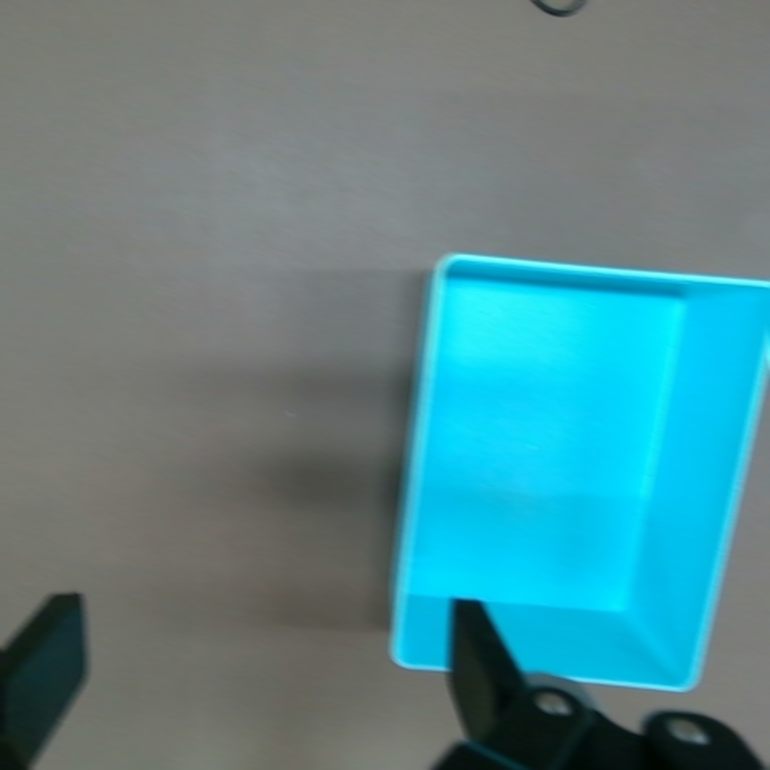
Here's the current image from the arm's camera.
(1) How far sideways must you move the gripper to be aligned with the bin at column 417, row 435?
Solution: 90 mm to the right
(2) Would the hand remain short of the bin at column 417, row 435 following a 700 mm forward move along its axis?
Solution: Nope
